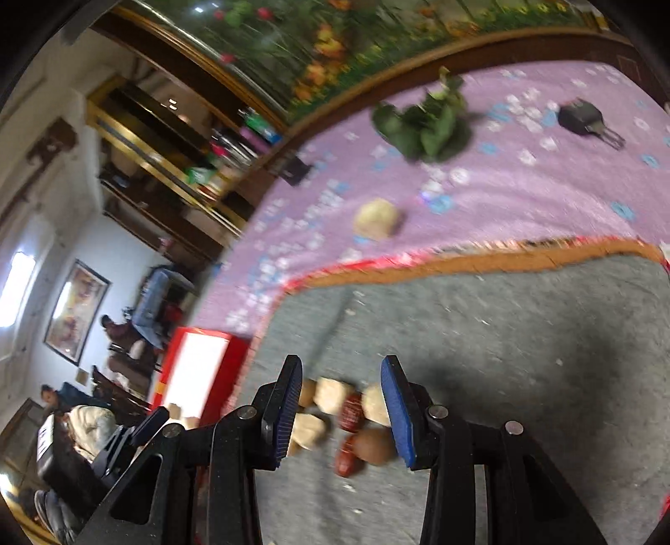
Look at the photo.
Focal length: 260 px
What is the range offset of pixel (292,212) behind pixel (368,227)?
0.216 meters
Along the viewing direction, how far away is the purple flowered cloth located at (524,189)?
0.164 meters
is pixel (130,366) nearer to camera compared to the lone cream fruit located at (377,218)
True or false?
False
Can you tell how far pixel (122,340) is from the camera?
2.801 meters
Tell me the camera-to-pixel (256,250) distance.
0.471 meters
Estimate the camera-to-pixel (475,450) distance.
0.061 meters
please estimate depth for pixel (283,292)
0.306 meters
